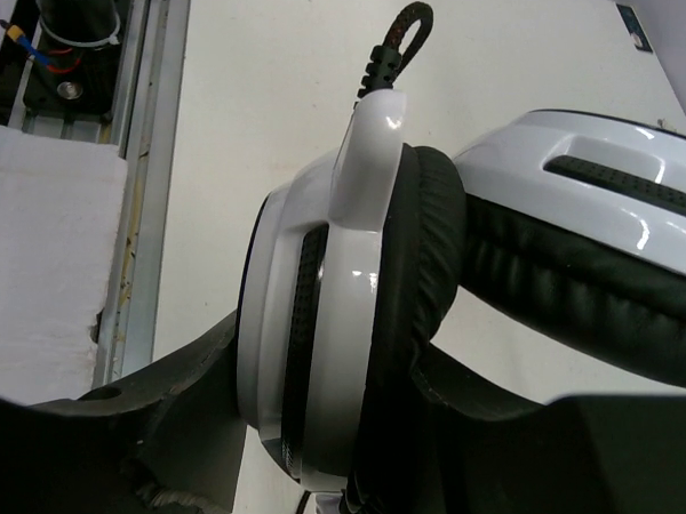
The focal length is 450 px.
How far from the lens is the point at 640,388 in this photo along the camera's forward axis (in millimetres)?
435

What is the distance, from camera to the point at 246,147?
16.88 inches

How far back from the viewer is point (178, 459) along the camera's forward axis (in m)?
0.071

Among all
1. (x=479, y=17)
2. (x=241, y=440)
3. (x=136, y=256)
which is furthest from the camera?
(x=479, y=17)

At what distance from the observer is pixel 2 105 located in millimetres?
379

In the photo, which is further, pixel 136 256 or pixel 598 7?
pixel 598 7

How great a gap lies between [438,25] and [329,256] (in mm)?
593

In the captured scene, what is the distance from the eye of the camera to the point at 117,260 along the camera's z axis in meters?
0.353

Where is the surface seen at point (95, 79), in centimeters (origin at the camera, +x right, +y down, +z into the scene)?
(-22.8, -16.4, 40.8)

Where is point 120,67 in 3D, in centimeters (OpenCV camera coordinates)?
(-21.2, -18.0, 42.3)

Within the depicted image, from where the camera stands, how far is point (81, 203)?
36.2 cm

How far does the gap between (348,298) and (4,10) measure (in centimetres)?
52.3

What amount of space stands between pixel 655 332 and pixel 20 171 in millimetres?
432

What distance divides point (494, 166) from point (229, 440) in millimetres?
95

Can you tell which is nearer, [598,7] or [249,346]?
[249,346]

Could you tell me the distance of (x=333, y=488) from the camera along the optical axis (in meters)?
0.105

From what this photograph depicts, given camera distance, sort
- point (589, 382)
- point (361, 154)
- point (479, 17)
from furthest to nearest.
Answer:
point (479, 17) > point (589, 382) > point (361, 154)

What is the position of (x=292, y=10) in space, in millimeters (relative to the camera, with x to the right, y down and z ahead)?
(-60, -291, 529)

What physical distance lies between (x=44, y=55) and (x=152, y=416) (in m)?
0.462

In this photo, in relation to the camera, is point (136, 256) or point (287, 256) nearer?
point (287, 256)

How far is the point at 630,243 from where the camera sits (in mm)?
93

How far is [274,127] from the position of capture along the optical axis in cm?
44.9

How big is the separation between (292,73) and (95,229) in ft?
0.859
